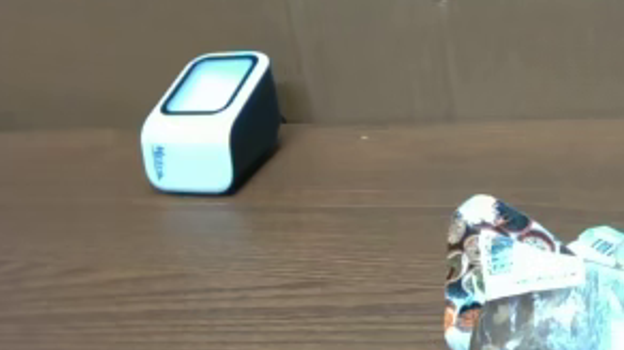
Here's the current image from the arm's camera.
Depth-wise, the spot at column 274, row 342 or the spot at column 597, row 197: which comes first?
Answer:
The spot at column 274, row 342 sits closer.
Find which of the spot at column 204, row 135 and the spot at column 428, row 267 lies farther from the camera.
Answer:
It would be the spot at column 204, row 135.
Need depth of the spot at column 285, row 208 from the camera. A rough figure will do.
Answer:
The spot at column 285, row 208 sits about 55 cm away.
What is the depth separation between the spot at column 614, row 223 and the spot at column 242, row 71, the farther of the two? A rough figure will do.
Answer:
Close to 19 cm.
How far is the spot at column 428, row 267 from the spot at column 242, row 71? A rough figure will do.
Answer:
About 28 cm.
